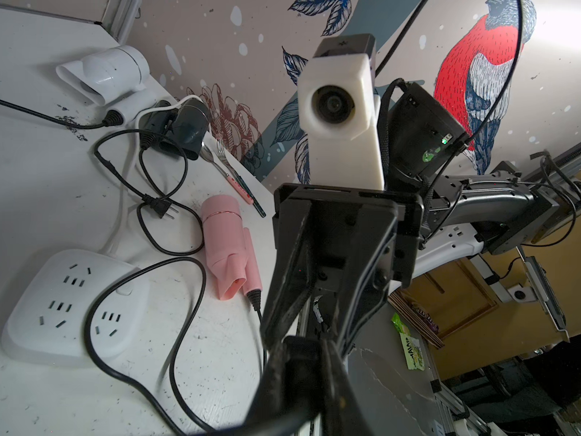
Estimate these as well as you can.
Q1. Is pixel (314, 74) at less than 20 cm from the camera? Answer yes or no.
A1. yes

Q2. Pixel (247, 354) from pixel (314, 74), distance? Report lengths in cm.
A2. 37.4 cm

Q3. distance from camera to pixel (146, 173)? Report lengths in cm.
A3. 42.0 cm

Q4. depth of pixel (247, 354)
Report lengths in cm.
A4. 37.7 cm

Q5. Can you measure pixel (83, 75) to pixel (334, 383)? Report lengths in cm.
A5. 53.7 cm

Q6. What distance separates pixel (415, 332) from the camera? Report lengths in cm.
A6. 81.8 cm

